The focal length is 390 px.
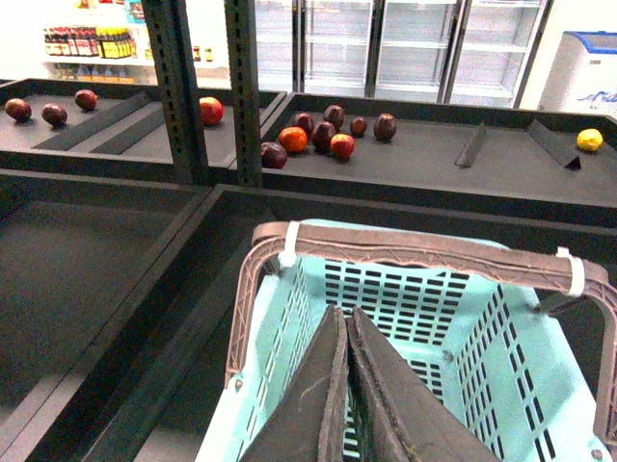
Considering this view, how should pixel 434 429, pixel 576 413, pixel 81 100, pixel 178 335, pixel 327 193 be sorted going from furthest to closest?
pixel 81 100
pixel 327 193
pixel 178 335
pixel 576 413
pixel 434 429

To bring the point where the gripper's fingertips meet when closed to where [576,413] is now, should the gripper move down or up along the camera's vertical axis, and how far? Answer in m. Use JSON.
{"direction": "down", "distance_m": 0.115}

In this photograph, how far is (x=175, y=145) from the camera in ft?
2.728

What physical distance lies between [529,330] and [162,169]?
2.753 feet

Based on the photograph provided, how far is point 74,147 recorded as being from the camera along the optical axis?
122.6cm

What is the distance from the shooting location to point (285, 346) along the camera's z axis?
43.8 centimetres

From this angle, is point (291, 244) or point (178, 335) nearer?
point (291, 244)

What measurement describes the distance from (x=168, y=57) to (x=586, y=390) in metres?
0.789

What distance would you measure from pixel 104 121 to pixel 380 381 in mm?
1569

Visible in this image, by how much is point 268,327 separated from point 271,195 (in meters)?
0.485

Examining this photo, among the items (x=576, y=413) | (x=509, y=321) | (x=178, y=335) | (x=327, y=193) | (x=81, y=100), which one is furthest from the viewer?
(x=81, y=100)

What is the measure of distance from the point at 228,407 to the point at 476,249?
0.223 metres

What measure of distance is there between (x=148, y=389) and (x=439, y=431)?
52.4cm

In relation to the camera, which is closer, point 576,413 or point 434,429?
point 434,429

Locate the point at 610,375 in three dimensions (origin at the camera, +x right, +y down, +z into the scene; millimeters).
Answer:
(208, 96, 261)

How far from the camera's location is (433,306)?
0.528m

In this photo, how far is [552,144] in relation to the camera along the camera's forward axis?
1.253 metres

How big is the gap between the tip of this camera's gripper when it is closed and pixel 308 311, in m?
0.445

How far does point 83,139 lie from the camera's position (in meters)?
1.277

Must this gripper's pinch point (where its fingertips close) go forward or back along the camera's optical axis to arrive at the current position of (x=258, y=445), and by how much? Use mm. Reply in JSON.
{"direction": "back", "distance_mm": 44}

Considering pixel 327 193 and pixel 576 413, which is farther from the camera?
pixel 327 193

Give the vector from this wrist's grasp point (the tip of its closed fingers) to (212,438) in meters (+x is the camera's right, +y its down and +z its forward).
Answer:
(-0.080, 0.129, 0.182)

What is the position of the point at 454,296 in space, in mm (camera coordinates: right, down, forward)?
(195, 82, 512)

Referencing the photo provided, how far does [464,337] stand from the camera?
1.740 feet

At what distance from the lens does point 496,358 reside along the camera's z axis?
427 millimetres

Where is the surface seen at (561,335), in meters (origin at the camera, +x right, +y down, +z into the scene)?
(0.230, 0.090, 0.345)

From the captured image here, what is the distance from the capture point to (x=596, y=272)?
0.879 feet
